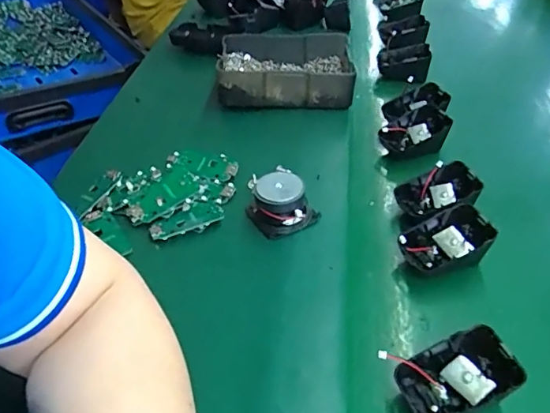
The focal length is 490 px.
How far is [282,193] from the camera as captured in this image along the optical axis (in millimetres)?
404

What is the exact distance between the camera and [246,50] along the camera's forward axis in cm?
63.7

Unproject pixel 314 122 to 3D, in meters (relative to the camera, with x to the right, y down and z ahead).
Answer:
(0.046, -0.098, 0.573)

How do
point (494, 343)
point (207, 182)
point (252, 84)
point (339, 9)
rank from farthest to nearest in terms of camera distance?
point (339, 9)
point (252, 84)
point (207, 182)
point (494, 343)

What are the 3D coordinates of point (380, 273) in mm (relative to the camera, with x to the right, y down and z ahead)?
(86, 54, 393)

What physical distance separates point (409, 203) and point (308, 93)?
20.3 centimetres

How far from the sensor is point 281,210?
0.405m

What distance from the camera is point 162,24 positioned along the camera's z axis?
1243 mm

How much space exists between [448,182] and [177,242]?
0.822ft

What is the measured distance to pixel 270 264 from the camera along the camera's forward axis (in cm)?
40.7

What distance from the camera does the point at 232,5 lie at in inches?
29.67

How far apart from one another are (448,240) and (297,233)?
0.124m

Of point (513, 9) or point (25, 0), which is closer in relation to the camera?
point (513, 9)

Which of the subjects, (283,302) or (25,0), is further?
(25,0)

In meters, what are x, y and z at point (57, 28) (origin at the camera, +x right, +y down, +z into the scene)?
(-0.514, -0.420, 1.155)

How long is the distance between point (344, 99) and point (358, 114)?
0.081 ft

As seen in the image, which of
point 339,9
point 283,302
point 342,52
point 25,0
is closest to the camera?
point 283,302

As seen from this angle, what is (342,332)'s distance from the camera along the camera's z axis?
35.4cm

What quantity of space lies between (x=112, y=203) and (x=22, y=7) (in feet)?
3.353

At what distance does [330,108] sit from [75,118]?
1.670ft

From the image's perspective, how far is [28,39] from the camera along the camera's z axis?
3.662 ft

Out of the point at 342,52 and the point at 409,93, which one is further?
the point at 342,52

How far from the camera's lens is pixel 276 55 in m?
0.637
